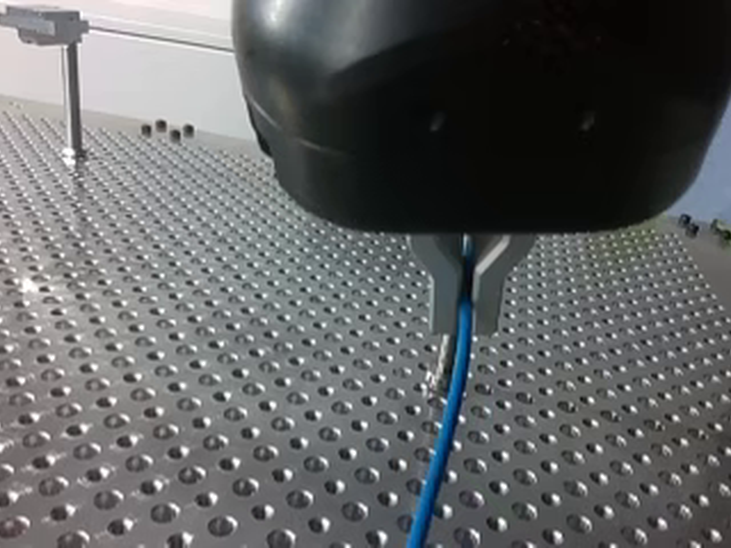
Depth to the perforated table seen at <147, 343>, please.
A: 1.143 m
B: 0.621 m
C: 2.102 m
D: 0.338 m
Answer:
D
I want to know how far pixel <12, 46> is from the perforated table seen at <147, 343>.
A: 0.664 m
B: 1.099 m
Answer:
B
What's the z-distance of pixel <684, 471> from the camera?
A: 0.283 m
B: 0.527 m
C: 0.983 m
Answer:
A
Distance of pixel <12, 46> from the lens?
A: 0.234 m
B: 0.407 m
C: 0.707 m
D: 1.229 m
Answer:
D
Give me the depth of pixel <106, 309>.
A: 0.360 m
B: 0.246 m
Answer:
A
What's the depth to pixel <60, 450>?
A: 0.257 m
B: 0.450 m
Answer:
A
